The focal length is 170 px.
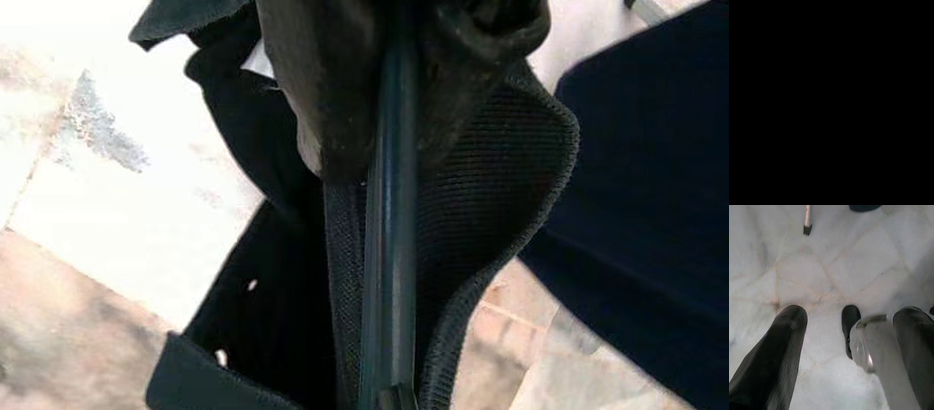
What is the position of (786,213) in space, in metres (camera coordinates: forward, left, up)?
(0.600, 0.155, 0.323)

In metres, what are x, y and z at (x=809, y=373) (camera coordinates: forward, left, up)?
(0.627, 0.079, -0.240)

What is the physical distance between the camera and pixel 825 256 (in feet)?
1.988

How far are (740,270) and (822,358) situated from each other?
1.390 ft

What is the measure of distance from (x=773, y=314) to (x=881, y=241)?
1.517 feet

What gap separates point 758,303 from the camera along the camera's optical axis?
621 millimetres

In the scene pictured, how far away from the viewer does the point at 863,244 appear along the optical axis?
0.602 metres

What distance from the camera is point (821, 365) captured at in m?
0.624

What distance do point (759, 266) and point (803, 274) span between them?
158mm

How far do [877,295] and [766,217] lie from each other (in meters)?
0.472

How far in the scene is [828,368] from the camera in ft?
2.048

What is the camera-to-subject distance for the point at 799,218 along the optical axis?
0.600 meters

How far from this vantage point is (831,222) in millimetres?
599

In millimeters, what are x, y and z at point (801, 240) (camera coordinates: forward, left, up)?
(604, 104, 232)

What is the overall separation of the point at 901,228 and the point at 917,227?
5.7 centimetres

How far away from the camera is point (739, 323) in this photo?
2.057 feet

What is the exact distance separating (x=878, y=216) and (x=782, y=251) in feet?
1.164

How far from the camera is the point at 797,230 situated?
0.602m
